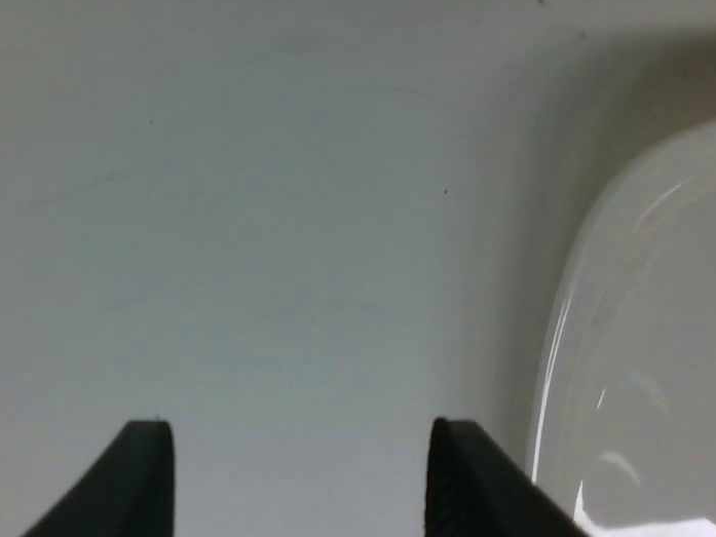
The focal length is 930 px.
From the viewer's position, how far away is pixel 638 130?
0.810 ft

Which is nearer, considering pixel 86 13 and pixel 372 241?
pixel 86 13

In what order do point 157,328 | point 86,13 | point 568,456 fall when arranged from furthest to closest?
point 568,456 > point 157,328 > point 86,13

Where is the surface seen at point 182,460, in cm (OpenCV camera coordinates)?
(-4.3, 4.7, 22.4)

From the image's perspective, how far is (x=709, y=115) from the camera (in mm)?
253

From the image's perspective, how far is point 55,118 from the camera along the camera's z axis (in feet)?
0.640

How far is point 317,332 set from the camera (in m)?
0.228

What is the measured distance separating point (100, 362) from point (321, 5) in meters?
0.097

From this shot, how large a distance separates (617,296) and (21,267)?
0.152m

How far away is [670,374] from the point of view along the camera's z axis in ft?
0.868

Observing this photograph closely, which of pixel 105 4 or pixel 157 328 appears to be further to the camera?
pixel 157 328

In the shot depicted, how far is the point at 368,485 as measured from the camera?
0.243 meters

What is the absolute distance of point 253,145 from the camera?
212 mm

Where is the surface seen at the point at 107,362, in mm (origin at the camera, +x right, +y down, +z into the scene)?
(-58, 22, 212)

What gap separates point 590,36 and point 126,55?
0.115 metres

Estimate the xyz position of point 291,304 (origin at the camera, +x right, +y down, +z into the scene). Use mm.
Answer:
(-16, 9, 224)

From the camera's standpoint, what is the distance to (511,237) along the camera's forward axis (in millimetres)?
241

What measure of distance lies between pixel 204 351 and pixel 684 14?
14.8 centimetres

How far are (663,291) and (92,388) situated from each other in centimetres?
15.1

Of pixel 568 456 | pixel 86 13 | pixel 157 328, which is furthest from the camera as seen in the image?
pixel 568 456

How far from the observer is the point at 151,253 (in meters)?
0.209

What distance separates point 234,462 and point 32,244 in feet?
0.241

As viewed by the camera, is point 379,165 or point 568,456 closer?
point 379,165
